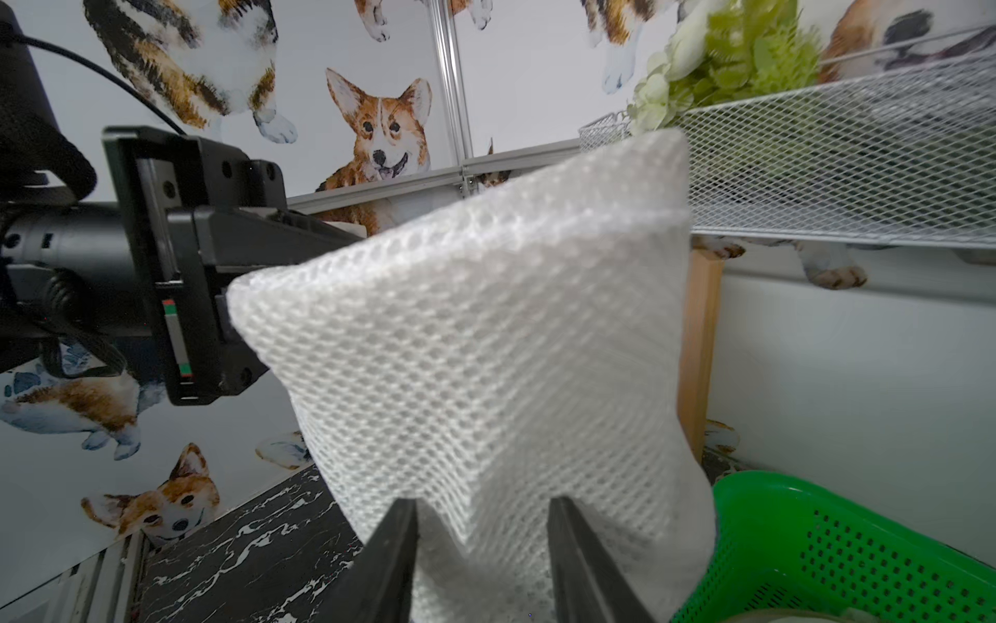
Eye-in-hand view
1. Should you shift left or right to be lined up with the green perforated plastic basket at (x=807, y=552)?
right
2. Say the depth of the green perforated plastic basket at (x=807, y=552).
13.7 in
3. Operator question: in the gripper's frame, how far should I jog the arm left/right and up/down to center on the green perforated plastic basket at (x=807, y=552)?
12.7 in right, 10.5 in down
